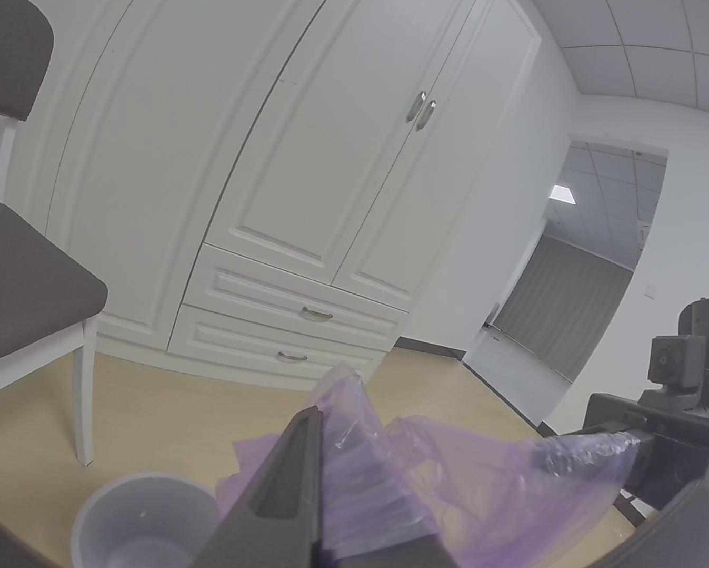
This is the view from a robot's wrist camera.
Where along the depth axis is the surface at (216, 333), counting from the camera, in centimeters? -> 73.7 cm
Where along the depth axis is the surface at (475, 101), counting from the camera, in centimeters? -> 79.6 cm
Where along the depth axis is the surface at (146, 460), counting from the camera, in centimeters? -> 44.3 cm
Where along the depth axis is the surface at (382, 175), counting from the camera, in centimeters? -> 76.4 cm
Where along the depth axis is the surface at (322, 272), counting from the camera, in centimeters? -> 81.2 cm
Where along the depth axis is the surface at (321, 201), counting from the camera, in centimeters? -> 71.5 cm
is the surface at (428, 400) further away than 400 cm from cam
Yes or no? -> No
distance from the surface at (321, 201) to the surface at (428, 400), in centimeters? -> 127.7 cm
